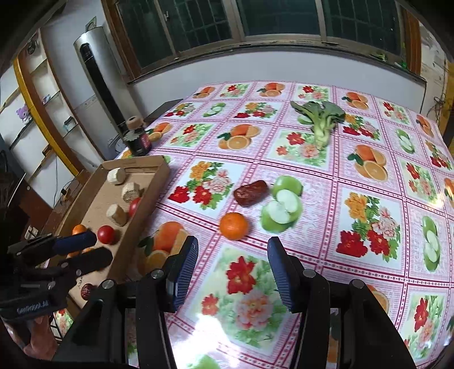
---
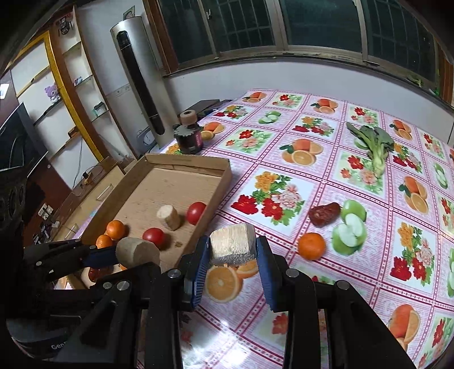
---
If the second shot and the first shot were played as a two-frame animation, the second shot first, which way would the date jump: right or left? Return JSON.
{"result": "left"}

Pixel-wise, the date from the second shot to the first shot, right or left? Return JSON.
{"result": "left"}

